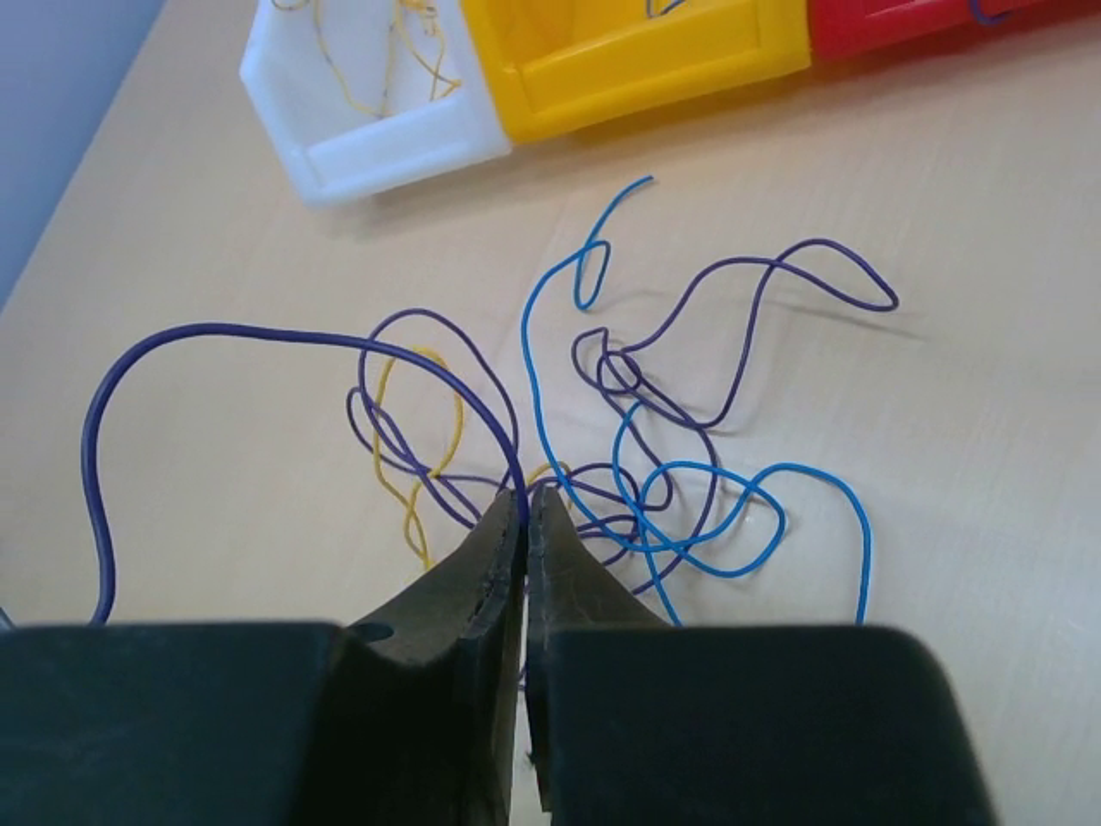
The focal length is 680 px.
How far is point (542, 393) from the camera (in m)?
0.273
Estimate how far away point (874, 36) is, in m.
0.215
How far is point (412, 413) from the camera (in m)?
0.302
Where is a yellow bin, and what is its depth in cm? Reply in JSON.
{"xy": [568, 64], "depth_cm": 25.6}
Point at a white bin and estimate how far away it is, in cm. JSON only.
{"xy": [341, 154], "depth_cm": 31.5}
